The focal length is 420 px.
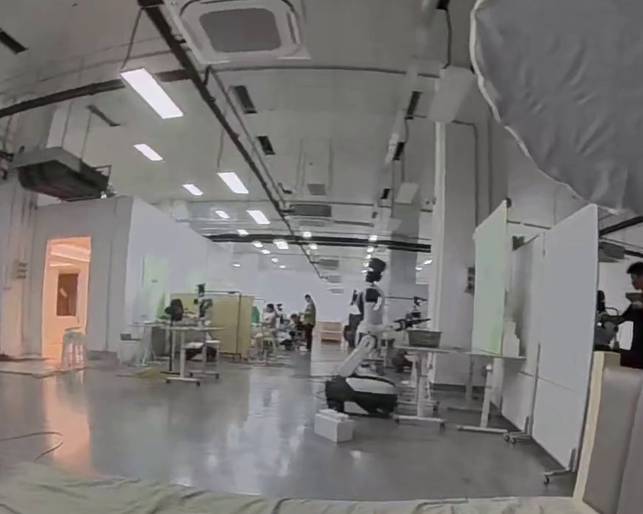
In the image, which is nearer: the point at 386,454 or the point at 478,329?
the point at 386,454

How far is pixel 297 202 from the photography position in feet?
26.282

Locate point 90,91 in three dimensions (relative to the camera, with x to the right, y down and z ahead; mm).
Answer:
(-2821, -2254, 4675)

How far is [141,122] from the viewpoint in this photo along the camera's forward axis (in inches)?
273.66

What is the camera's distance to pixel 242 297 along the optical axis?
703.0cm

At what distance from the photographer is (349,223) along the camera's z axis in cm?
771.7

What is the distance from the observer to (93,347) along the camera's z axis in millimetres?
6495

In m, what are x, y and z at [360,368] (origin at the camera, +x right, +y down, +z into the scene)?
(0.424, 1.190, 4.380)

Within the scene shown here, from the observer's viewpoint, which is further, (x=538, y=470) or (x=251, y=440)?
(x=251, y=440)

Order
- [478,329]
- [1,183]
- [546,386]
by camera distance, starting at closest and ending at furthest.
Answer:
[546,386], [478,329], [1,183]

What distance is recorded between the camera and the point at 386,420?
3.689 meters

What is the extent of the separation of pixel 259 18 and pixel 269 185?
497.1cm

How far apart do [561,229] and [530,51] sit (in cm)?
230.3

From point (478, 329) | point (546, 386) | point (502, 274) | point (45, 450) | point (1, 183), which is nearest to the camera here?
point (45, 450)

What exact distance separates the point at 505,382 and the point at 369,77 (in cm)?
493.2

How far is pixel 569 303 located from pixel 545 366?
598mm

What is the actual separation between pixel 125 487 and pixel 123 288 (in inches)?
256.38

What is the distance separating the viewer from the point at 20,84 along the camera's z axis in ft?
17.960

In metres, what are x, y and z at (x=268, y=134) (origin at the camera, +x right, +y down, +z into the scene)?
(-0.991, -2.350, 7.875)

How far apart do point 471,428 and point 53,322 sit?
6990mm

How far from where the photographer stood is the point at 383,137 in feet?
24.420

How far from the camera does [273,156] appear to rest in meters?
8.136

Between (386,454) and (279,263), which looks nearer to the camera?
(386,454)
